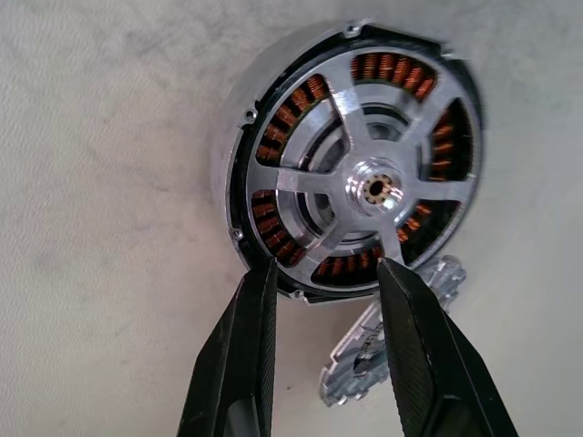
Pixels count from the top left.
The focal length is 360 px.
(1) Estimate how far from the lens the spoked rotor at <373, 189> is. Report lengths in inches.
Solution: 4
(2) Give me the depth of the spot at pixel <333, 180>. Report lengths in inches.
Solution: 4
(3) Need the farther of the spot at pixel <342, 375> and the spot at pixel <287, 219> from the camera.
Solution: spot at pixel <342, 375>
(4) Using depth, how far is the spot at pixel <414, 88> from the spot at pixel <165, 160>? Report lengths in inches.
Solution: 3
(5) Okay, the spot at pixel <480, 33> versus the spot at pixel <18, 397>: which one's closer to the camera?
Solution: spot at pixel <18, 397>
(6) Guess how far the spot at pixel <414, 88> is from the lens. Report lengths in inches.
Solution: 4
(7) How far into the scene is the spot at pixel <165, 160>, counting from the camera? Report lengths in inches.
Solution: 4
